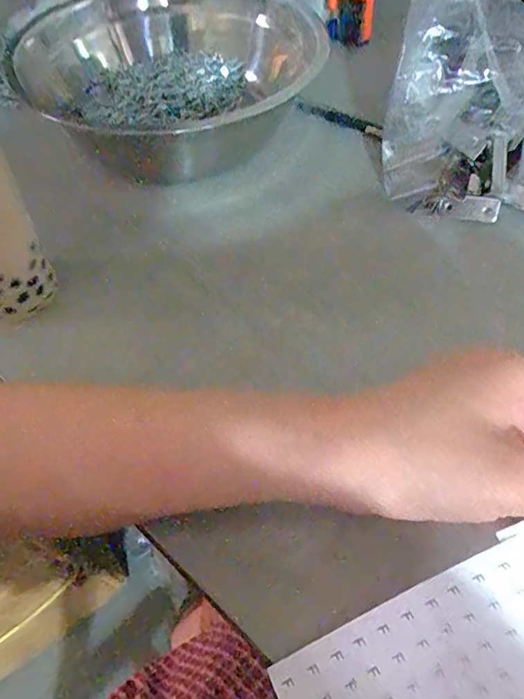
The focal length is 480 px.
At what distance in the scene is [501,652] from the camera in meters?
0.20

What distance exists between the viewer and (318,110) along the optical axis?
0.39 meters

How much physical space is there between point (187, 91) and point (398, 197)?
199 millimetres

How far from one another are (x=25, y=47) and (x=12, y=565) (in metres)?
0.62

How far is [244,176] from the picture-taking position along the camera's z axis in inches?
14.48

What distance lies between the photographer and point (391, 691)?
195 millimetres

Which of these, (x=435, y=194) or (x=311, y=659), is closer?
(x=311, y=659)

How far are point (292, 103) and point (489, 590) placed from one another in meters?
0.34

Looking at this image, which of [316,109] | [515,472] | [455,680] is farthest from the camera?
[316,109]

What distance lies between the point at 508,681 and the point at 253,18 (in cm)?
45.4

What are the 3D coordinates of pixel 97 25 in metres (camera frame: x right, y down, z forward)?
(-0.137, -0.270, 0.409)

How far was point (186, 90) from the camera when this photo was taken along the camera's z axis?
0.41m

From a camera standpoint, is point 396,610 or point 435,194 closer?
point 396,610

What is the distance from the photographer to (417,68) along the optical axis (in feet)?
1.11

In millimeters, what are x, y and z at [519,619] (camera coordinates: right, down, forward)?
(108, 113, 196)

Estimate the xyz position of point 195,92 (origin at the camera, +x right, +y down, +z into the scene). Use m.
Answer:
(-0.056, -0.216, 0.411)

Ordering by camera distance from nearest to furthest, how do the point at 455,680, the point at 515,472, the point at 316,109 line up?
the point at 515,472 → the point at 455,680 → the point at 316,109

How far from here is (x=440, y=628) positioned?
0.659 ft

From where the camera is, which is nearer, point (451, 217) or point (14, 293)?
point (14, 293)

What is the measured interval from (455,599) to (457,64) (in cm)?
33.7

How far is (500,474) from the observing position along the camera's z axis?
6.46 inches

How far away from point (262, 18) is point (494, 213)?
23.6 cm

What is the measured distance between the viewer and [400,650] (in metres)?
0.20
